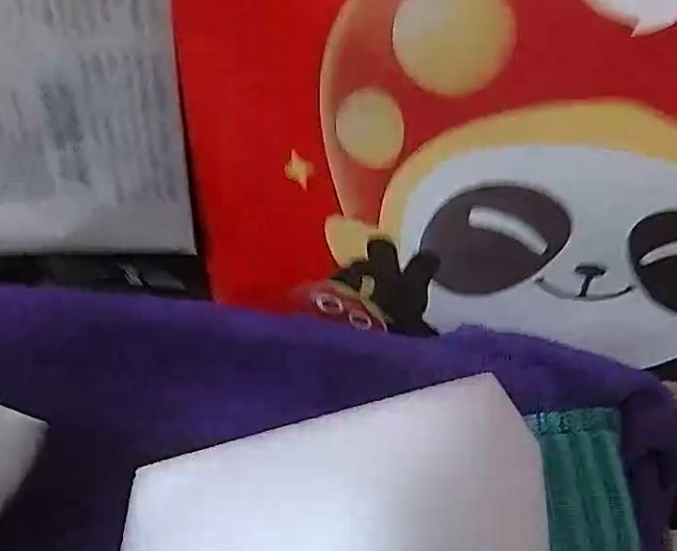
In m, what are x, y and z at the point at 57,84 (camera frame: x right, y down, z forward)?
(-0.075, -0.057, 0.146)

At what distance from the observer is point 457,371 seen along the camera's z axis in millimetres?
169

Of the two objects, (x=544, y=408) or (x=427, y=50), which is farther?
(x=544, y=408)

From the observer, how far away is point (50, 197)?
0.17m

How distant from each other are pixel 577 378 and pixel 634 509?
4.3 cm

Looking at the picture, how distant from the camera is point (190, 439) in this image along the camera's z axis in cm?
17.8

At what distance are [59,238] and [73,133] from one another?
0.135ft

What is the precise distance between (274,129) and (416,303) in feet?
0.21

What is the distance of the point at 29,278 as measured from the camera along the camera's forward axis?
0.19 meters

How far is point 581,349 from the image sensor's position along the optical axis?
166 mm

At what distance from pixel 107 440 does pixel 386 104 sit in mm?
134

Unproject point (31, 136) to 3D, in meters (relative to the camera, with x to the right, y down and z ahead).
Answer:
(-0.089, -0.046, 0.156)

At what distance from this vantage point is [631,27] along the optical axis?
11.2cm

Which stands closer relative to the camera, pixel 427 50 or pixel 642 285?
pixel 427 50

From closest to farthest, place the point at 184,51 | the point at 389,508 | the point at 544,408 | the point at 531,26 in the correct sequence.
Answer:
the point at 389,508
the point at 531,26
the point at 184,51
the point at 544,408

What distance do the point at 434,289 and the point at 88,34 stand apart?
11.9 cm

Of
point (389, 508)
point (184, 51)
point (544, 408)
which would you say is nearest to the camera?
point (389, 508)

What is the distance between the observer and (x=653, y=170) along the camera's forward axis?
0.13 meters

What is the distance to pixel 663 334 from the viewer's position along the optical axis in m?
0.16

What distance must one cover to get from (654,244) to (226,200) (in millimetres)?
119

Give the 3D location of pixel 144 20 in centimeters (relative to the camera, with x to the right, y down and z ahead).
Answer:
(-4.6, -6.7, 13.5)

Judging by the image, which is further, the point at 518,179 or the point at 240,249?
the point at 240,249

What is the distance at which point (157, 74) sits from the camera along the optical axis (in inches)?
5.70
